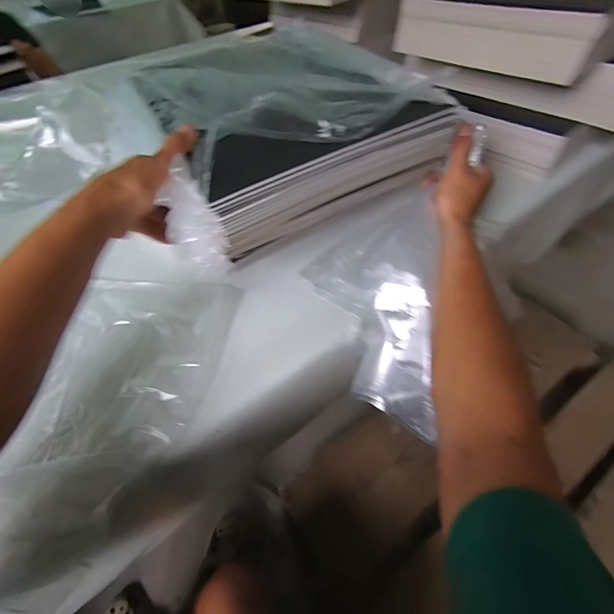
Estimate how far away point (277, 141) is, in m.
0.327
